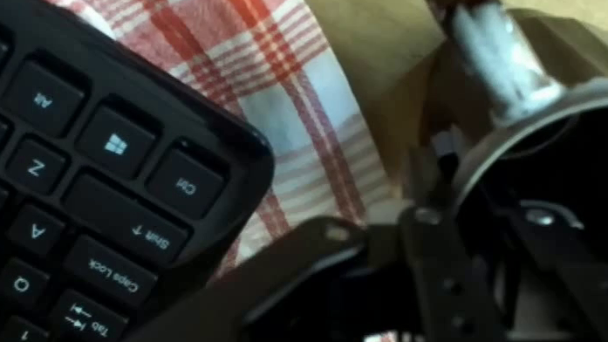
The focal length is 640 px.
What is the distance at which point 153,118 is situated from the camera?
19.3 cm

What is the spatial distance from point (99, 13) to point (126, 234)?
6.9cm

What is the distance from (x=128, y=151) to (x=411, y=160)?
0.279 feet

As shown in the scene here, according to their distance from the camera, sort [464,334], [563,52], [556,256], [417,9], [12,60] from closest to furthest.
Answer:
[464,334] < [556,256] < [563,52] < [12,60] < [417,9]

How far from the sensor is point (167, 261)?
207 millimetres

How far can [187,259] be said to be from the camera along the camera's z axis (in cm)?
20.9

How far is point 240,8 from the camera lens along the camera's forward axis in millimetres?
195

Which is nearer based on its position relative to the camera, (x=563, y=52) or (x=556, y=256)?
(x=556, y=256)

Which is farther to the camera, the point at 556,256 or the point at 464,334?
the point at 556,256

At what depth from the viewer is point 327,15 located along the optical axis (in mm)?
212

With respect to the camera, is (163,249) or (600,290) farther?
(163,249)

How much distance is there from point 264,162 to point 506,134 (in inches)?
3.37

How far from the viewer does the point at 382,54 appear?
0.716 ft

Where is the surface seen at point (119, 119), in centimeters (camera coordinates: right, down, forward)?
(-5.4, -1.5, 19.0)

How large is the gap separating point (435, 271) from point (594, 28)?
0.127 m

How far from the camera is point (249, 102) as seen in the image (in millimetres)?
211

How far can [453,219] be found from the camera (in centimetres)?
12.7

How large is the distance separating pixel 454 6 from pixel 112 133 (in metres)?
0.107

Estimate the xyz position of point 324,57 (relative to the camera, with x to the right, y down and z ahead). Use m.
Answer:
(0.007, -0.037, 0.207)

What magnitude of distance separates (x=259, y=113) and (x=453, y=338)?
0.137 metres

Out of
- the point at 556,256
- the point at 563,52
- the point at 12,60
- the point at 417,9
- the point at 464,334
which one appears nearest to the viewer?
the point at 464,334

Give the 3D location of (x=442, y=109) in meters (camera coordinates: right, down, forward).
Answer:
(0.036, -0.016, 0.164)

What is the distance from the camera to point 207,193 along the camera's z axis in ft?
0.651
